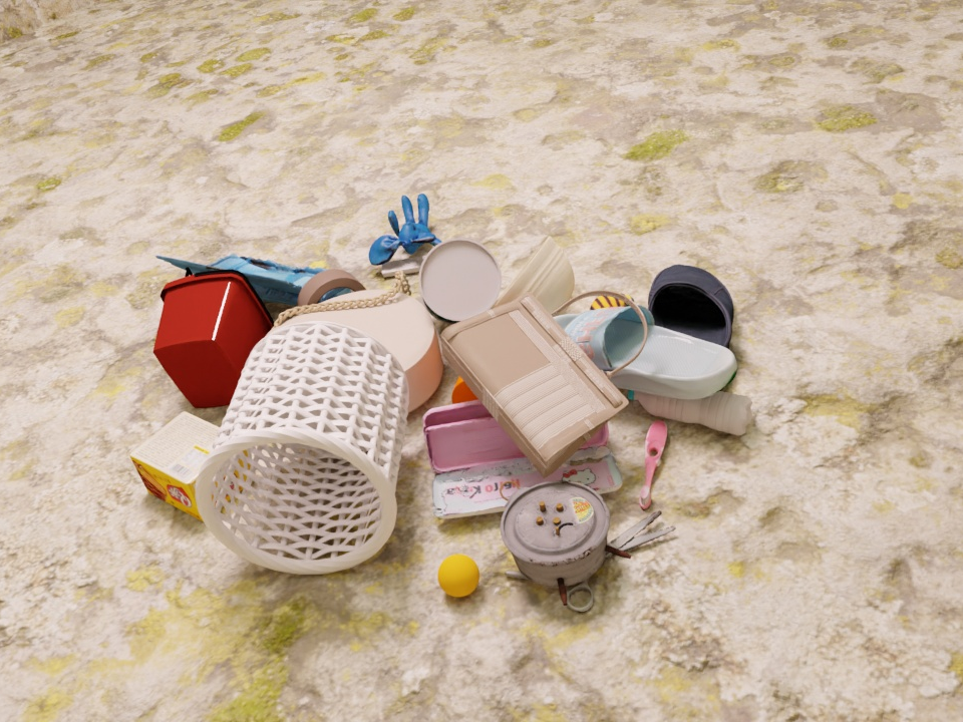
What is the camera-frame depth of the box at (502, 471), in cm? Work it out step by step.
Edge pixels: (429, 463), (609, 439)
Physical size across the view ~ 19.3 cm
Apparent size = sqrt((609 - 429)**2 + (463 - 439)**2) = 182 px
Focal length ~ 920 px
Distance from the camera = focal length * physical size / apparent size = 920 * 19.3 / 182 = 97.6 cm
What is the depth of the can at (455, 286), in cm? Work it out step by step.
Edge pixels: (419, 280), (501, 280)
Physical size across the view ~ 10.5 cm
Apparent size = 501 - 419 = 82 px
Distance from the camera = focal length * physical size / apparent size = 920 * 10.5 / 82 = 117.8 cm
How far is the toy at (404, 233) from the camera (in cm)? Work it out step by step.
Edge pixels: (369, 261), (438, 238)
Physical size across the view ~ 10.9 cm
Apparent size = sqrt((438 - 369)**2 + (261 - 238)**2) = 73 px
Distance from the camera = focal length * physical size / apparent size = 920 * 10.9 / 73 = 137.4 cm
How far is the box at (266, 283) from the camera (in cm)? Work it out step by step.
Edge pixels: (157, 257), (352, 288)
Physical size across the view ~ 28.1 cm
Apparent size = sqrt((352 - 157)**2 + (288 - 257)**2) = 197 px
Distance from the camera = focal length * physical size / apparent size = 920 * 28.1 / 197 = 131.2 cm
